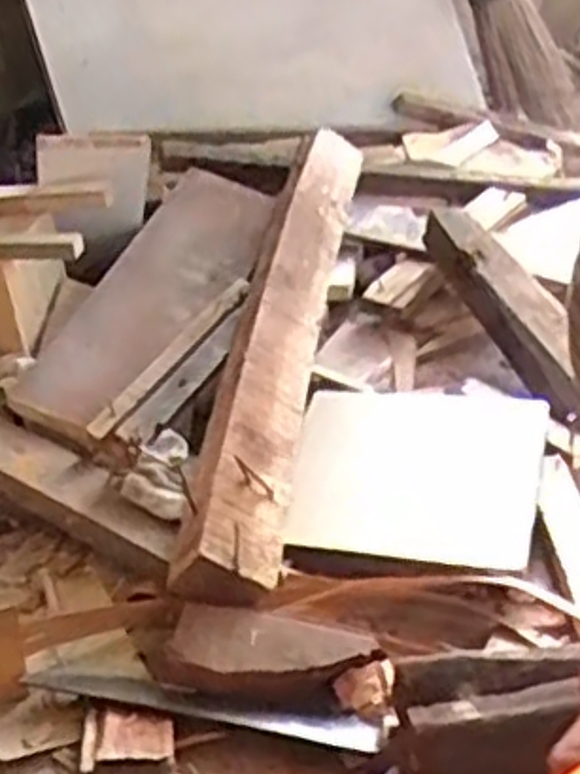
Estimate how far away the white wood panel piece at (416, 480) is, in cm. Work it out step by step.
Endpoints: (293, 477), (541, 477)
Physical span ≈ 21.2 cm
Span in pixels = 541 - 293 = 248 px
Focal length ≈ 1070 px
Depth = focal length × physical span / span in pixels = 1070 × 21.2 / 248 = 91.5 cm
